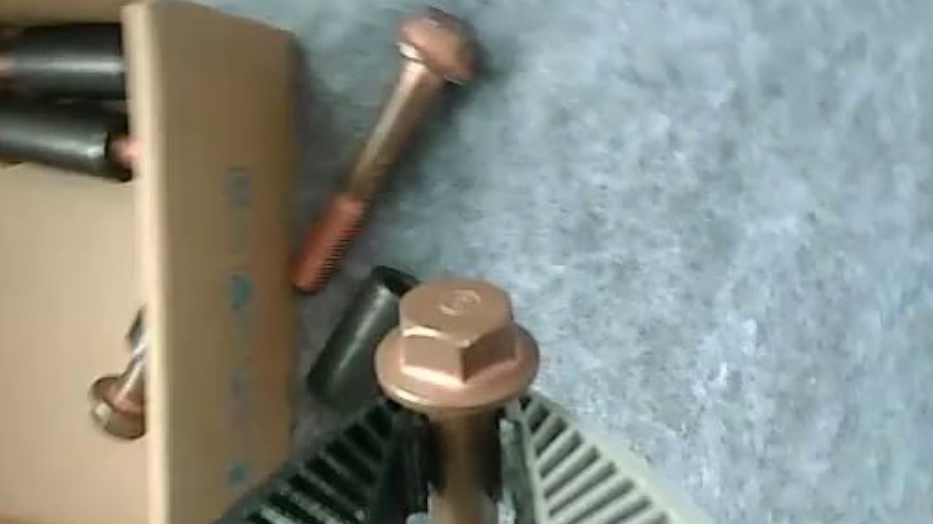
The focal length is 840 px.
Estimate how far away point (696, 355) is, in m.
0.19
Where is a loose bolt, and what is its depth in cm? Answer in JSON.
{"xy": [381, 149], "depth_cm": 19.2}
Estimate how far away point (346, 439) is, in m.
0.12
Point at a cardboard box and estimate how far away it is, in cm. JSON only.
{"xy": [201, 261], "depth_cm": 17.7}
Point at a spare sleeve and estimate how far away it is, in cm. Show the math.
Pixel: (354, 333)
Endpoints: (328, 408), (397, 270)
Size in pixels = √((397 - 328)² + (408 - 270)²) = 154 px
Physical size ≈ 3.8 cm
Distance = focal length · physical size / size in pixels = 840 · 3.8 / 154 = 20.7 cm
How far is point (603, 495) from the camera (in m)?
0.10
